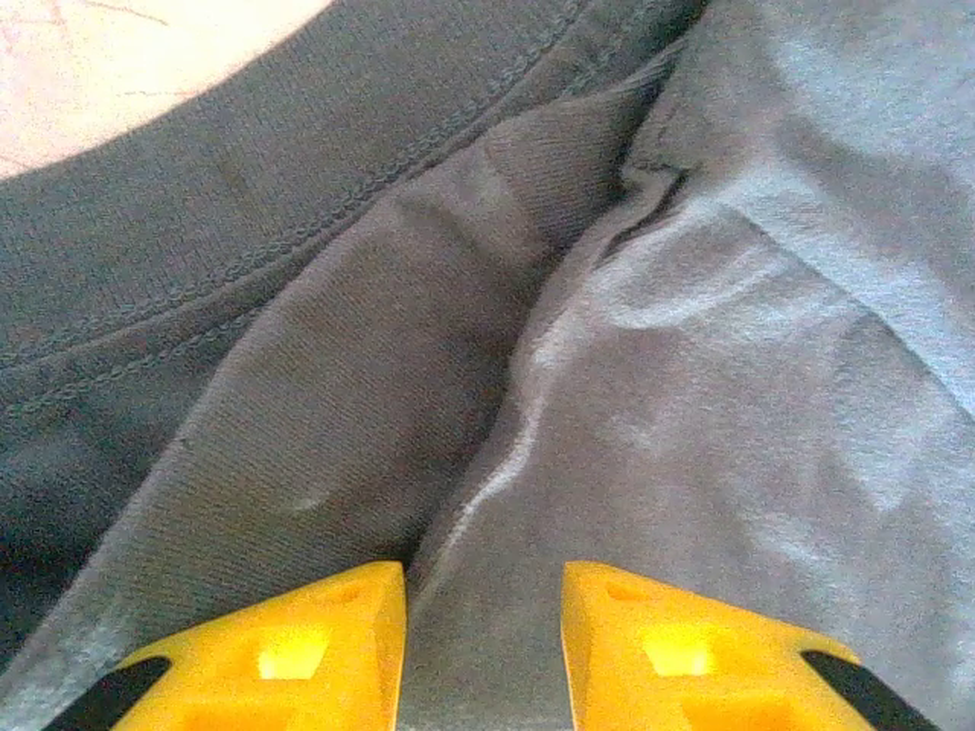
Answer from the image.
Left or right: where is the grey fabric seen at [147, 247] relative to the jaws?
left
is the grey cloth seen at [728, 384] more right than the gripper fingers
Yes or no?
yes
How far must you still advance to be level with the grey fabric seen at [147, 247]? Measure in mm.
~19 millimetres
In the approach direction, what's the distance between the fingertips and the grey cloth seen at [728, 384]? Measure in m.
~0.031 metres
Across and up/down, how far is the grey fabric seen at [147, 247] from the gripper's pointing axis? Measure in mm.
50 millimetres to the left / 50 millimetres up
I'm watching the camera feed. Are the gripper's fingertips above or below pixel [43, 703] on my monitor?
above
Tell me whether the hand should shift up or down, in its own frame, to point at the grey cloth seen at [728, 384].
up
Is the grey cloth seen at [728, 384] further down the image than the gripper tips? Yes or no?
no
